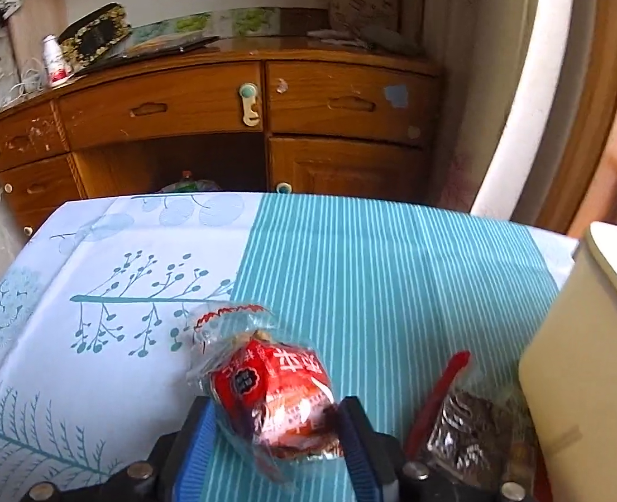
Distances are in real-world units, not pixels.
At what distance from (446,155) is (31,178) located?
1023 millimetres

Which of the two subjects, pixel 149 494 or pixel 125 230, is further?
pixel 125 230

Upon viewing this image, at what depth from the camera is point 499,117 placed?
395 millimetres

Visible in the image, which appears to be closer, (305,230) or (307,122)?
(305,230)

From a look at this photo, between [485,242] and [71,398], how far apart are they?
290 millimetres

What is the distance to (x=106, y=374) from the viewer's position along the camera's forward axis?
0.14 metres

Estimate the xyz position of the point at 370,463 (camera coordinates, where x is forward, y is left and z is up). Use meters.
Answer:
(0.074, -0.017, -0.053)

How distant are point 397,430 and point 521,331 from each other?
10.8cm

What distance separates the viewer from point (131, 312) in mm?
175

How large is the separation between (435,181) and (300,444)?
640 mm

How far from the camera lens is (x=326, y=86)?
0.60 metres

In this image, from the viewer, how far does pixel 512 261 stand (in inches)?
8.93

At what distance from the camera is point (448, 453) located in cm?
10.7

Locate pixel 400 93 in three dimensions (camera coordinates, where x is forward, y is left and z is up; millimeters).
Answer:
(596, -180, 310)

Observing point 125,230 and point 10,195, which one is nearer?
point 125,230

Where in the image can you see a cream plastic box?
[611, 378]

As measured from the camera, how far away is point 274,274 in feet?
0.66

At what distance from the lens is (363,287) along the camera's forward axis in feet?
0.64

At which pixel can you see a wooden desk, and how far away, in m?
(220, 110), 0.637 m
